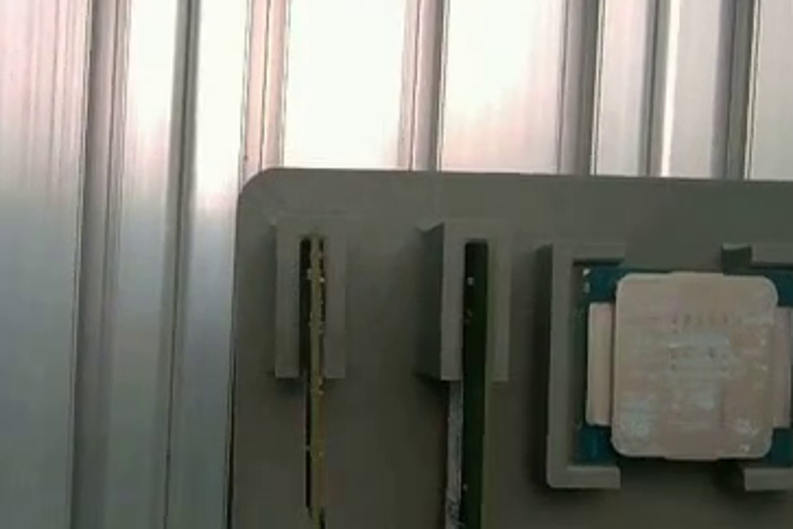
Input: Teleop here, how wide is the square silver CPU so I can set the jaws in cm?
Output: It's about 3.9cm across.
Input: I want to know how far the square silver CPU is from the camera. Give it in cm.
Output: Looks like 19.7cm.
